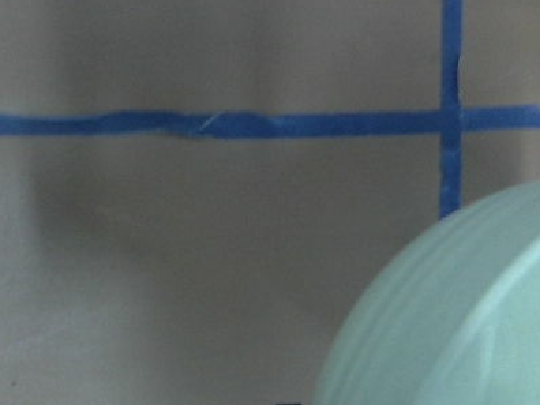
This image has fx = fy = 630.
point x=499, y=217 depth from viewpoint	13cm
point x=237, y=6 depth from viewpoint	25cm
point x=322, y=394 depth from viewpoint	13cm
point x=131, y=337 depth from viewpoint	25cm
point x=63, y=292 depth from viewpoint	24cm
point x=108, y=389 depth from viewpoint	25cm
